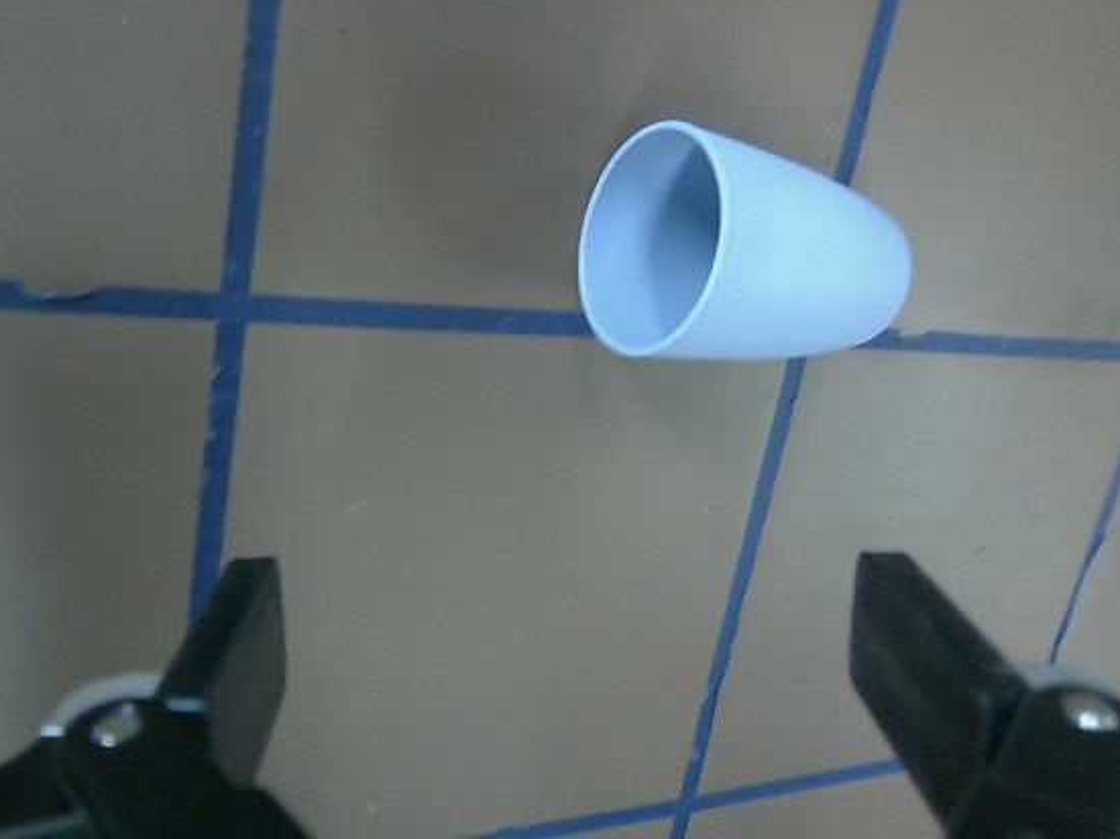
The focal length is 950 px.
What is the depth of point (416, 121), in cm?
32.0
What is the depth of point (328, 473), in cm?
34.6
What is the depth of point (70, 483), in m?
0.313
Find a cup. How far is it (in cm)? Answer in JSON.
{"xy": [748, 243], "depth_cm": 29.0}
